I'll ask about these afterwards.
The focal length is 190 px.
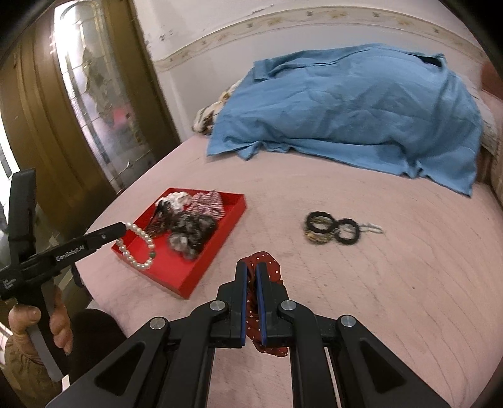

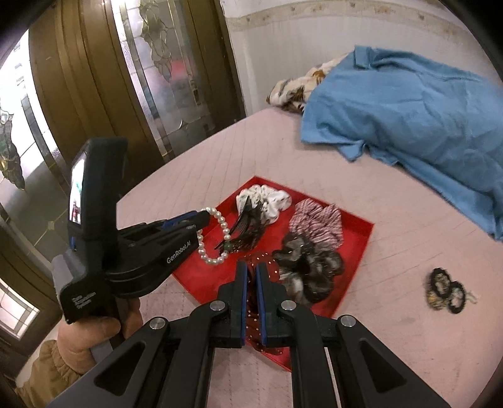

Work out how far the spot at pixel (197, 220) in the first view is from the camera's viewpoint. 349 millimetres
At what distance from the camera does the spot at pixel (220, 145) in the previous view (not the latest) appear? 672 millimetres
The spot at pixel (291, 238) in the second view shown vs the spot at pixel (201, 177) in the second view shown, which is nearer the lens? the spot at pixel (291, 238) in the second view shown
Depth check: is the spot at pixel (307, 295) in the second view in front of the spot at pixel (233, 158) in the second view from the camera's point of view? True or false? true
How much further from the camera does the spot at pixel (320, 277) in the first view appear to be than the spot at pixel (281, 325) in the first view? 203 millimetres
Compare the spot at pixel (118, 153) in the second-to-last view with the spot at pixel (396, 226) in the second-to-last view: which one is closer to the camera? the spot at pixel (396, 226) in the second-to-last view
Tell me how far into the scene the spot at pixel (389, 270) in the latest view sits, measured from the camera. 226 millimetres
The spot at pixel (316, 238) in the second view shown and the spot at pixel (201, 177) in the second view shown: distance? 320 millimetres
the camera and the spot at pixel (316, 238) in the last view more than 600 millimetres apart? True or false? false
